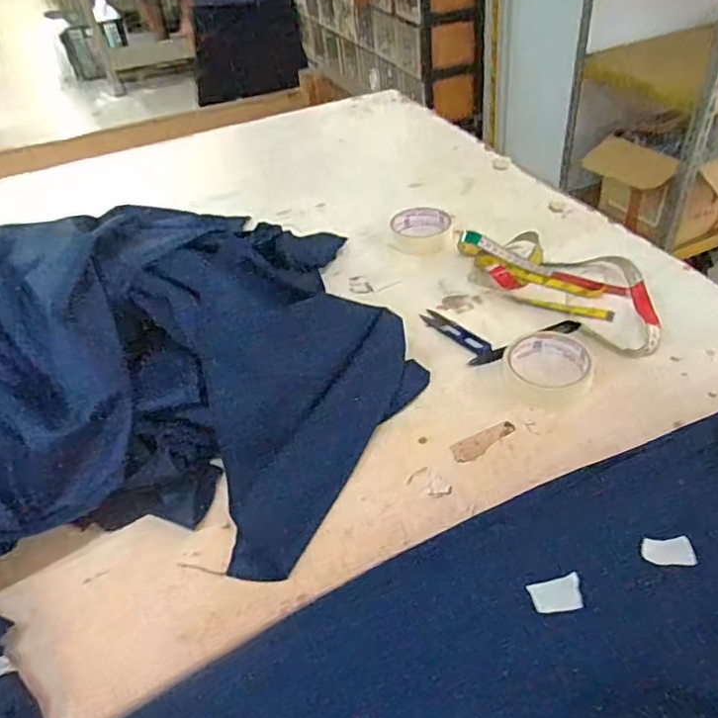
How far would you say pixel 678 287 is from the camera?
26.28 inches

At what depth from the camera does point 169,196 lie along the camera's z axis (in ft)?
3.137

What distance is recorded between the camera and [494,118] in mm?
2298

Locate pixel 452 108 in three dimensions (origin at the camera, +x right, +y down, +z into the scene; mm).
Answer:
(414, -1043, 2508)

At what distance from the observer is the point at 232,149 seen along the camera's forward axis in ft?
3.687

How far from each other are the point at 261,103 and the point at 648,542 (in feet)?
4.597

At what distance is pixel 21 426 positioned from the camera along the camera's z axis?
0.471 m

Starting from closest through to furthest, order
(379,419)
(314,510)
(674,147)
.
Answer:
1. (314,510)
2. (379,419)
3. (674,147)

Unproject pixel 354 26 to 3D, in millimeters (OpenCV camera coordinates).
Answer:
(8, -1354, 2546)

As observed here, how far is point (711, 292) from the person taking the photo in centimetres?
62.9

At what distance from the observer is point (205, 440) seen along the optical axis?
0.520m

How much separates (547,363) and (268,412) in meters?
0.282

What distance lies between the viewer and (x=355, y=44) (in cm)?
261.6

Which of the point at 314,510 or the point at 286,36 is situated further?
the point at 286,36

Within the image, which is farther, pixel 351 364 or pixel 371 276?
pixel 371 276

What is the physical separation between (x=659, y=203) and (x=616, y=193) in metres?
0.185

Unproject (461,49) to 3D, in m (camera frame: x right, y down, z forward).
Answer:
(0.420, -1.195, 2.344)

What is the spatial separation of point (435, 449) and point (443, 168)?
1.910 ft

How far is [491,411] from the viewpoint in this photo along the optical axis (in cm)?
53.9

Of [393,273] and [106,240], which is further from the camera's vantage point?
[393,273]

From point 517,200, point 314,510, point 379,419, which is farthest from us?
point 517,200

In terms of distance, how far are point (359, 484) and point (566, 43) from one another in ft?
6.010

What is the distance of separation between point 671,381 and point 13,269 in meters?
0.597
